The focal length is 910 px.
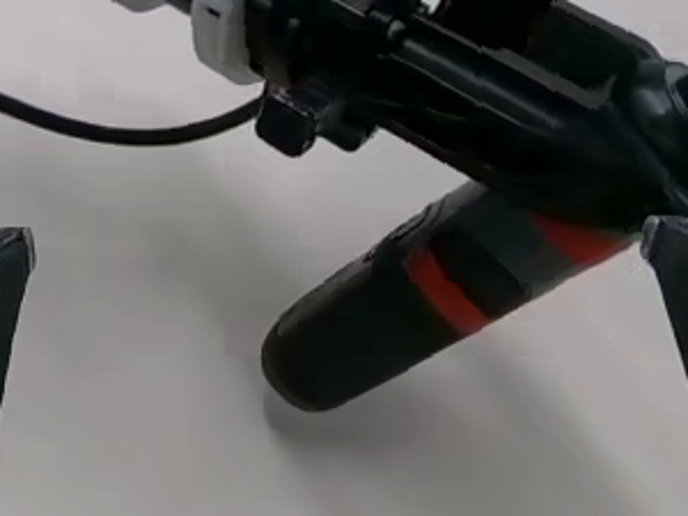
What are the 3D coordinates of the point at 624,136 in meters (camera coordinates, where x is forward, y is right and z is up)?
(0.186, 0.056, 0.025)

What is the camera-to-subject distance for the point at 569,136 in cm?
18.7

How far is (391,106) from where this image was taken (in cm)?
20.2

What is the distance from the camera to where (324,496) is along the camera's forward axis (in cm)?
29.5

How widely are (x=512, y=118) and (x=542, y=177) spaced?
14 mm

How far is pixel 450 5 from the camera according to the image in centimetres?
21.9

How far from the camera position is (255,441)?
30.0cm

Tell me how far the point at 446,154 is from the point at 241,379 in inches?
5.49

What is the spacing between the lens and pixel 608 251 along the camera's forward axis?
20.3 centimetres

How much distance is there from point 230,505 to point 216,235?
0.106m

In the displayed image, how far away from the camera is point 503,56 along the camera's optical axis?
0.196 metres

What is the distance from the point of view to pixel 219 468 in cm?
29.2

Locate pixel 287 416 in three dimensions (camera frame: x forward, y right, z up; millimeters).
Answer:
(309, -19, -53)

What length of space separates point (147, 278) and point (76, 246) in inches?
1.18

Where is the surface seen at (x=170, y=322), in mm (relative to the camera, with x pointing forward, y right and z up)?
(320, -62, -23)

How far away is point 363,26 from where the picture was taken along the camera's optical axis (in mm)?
192
